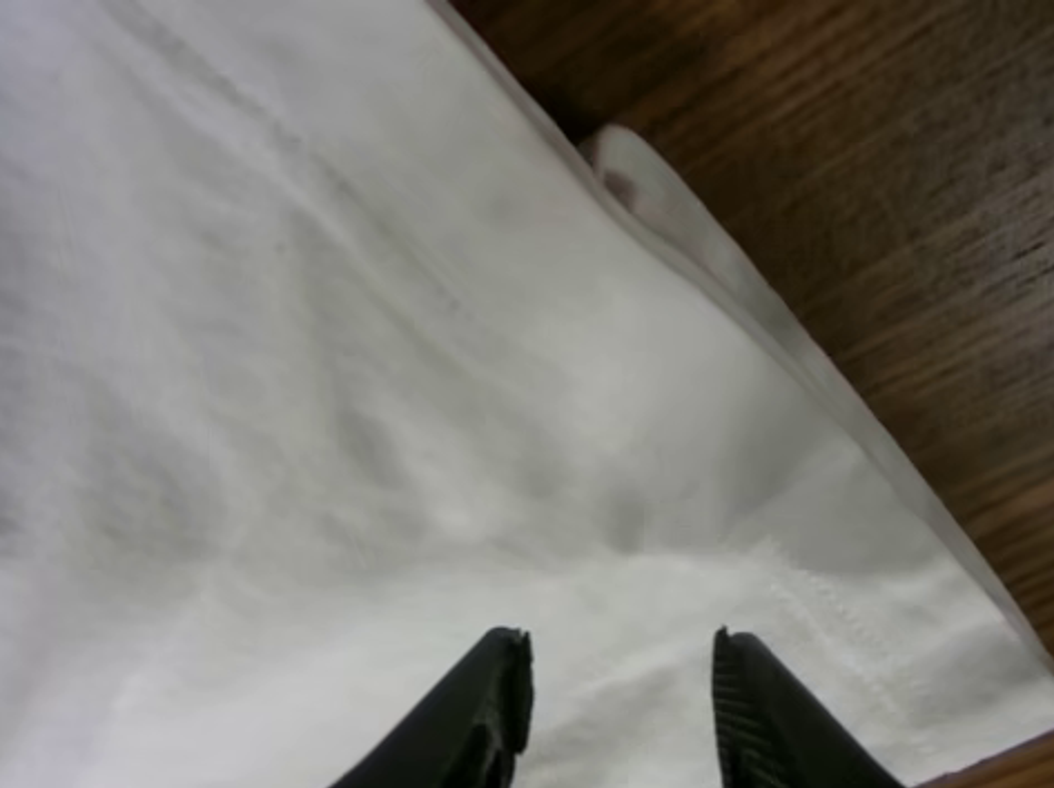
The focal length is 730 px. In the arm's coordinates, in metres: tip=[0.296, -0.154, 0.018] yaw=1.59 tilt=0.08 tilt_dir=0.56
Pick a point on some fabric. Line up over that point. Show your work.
Fabric: pixel (353, 412)
Going straight down, the gripper lands at: (615, 537)
Error right in the image ≈ -0.039 m
Error up in the image ≈ 0.024 m
Image right, in the arm's axes = (cos(yaw), sin(yaw)) = (cos(1.59), sin(1.59)) = (-0.019, 1.000)
Image up, in the arm's axes = (-sin(yaw), cos(yaw)) = (-1.000, -0.019)
Move = error right × image right + error up × image up = -0.039 × (-0.019, 1.000) + 0.024 × (-1.000, -0.019) = (-0.023, -0.039) m
Goal = tip + move = (0.296, -0.154) + (-0.023, -0.039) = (0.273, -0.193) m
Length of the move = √((-0.023)² + (-0.039)²) = 0.045 m
Already lined up (within 0.02 m)? 0.045 ≥ 0.02, so no
